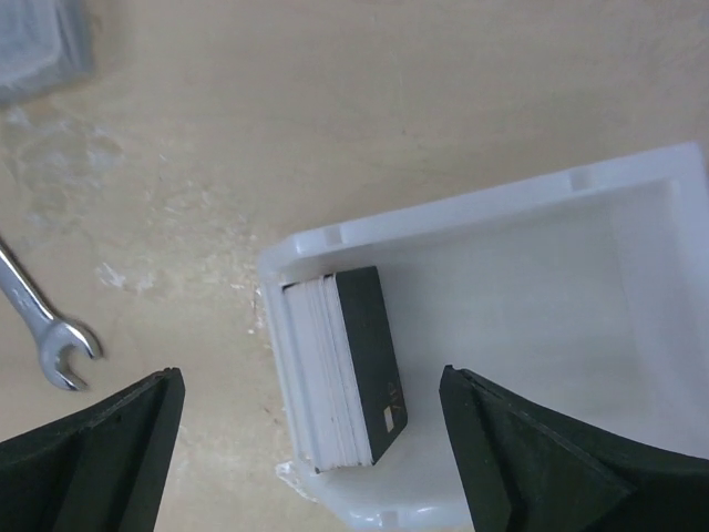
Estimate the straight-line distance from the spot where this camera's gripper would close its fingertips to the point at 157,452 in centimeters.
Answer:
5.1

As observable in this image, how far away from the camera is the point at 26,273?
0.314 meters

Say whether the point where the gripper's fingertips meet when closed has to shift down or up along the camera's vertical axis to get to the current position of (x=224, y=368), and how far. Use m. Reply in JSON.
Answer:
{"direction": "down", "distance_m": 0.034}

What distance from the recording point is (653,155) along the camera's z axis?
192mm

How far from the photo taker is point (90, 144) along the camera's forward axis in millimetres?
302

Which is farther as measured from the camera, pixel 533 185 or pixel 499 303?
pixel 499 303

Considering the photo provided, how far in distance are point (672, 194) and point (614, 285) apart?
5.8cm

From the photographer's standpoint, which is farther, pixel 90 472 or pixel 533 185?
pixel 533 185

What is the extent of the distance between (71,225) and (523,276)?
11.07 inches

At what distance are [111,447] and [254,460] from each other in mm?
207

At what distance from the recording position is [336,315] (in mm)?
211

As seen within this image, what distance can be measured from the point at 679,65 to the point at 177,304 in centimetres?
29.0

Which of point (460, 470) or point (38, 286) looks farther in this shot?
point (38, 286)

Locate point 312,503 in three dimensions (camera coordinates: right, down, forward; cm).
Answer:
(-2.5, 13.8, 27.5)

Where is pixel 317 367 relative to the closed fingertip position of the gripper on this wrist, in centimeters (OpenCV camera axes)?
(-0.4, 1.7, 6.6)

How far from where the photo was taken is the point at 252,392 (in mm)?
282

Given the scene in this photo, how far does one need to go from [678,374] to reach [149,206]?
0.959 ft

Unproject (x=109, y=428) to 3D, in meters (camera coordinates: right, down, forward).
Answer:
(-0.049, 0.032, 0.091)

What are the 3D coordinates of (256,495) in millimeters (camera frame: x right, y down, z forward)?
(-59, 138, 282)

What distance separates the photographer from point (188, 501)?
0.292 m

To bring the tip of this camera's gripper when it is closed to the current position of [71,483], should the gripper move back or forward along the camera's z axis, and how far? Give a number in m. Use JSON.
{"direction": "back", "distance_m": 0.071}

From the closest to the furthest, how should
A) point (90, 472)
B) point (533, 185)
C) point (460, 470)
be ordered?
point (90, 472), point (460, 470), point (533, 185)

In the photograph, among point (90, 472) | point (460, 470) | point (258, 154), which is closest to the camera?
point (90, 472)

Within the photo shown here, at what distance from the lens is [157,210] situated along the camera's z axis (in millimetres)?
293

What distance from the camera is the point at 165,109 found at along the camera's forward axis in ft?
0.951

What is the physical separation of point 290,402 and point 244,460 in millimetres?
84

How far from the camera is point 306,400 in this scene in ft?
0.705
